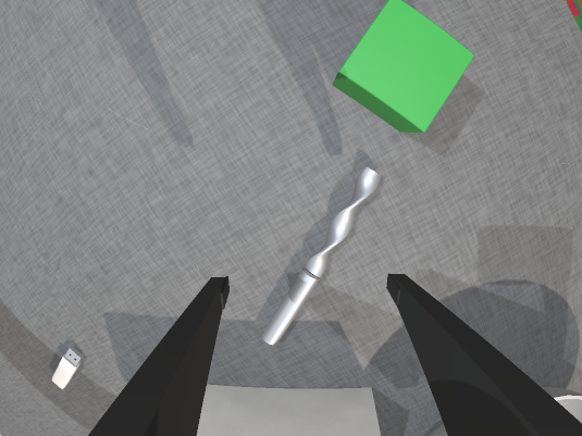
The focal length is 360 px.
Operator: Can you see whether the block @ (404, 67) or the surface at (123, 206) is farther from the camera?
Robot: The more distant is the surface at (123, 206).
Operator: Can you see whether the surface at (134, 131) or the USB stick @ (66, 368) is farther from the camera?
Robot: The more distant is the USB stick @ (66, 368).
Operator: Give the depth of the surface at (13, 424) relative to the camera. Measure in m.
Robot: Approximately 0.271 meters.
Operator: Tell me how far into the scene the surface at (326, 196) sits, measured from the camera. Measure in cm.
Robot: Approximately 19.3 centimeters.
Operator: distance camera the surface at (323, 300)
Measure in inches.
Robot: It's roughly 8.2 inches from the lens.
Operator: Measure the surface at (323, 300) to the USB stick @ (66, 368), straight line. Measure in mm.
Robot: Approximately 209 millimeters.
